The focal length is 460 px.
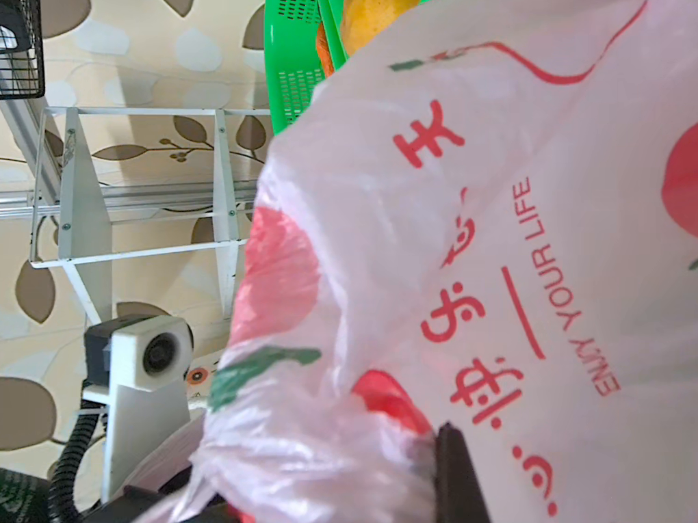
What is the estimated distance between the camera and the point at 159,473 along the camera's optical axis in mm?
277

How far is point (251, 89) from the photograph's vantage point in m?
0.788

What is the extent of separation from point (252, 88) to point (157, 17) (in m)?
0.182

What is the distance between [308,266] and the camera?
117 millimetres

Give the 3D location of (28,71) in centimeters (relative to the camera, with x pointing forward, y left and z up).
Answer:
(49.0, 30.3, 17.6)

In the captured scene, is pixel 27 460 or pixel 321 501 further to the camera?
pixel 27 460

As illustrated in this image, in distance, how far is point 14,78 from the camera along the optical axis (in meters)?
0.490

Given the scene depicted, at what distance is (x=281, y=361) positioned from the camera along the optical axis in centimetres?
10.5

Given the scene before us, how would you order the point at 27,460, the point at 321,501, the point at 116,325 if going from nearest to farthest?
the point at 321,501
the point at 116,325
the point at 27,460

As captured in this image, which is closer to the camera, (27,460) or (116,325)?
(116,325)

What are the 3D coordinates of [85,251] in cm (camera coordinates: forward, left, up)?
(64.8, 31.8, 1.9)

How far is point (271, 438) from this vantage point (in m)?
0.096

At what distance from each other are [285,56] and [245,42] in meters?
0.092

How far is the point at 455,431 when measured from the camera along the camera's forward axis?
0.092m

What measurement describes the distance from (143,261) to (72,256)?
0.400m

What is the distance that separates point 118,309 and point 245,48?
0.502 metres

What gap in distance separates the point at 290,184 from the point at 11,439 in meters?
0.901

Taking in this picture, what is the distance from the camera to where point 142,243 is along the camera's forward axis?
0.983 meters

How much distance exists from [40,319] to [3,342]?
0.053 metres

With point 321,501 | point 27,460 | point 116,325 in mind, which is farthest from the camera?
point 27,460

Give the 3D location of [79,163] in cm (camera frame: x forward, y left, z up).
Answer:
(65.1, 33.5, 12.3)

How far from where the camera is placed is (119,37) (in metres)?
0.657
